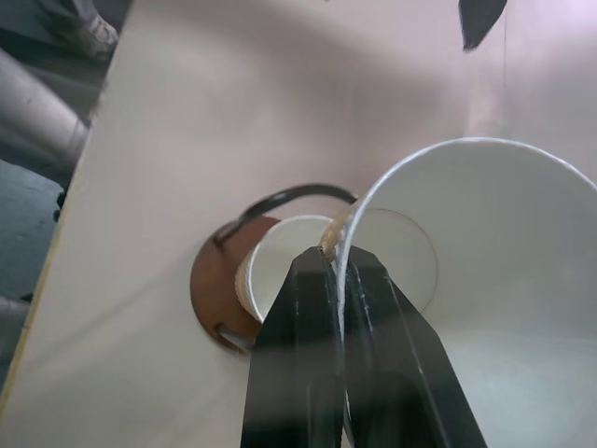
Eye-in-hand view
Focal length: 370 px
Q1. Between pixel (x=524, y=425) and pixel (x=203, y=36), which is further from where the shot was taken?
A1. pixel (x=203, y=36)

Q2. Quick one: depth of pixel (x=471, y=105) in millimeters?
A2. 443

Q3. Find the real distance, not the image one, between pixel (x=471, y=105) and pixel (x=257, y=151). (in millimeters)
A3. 286

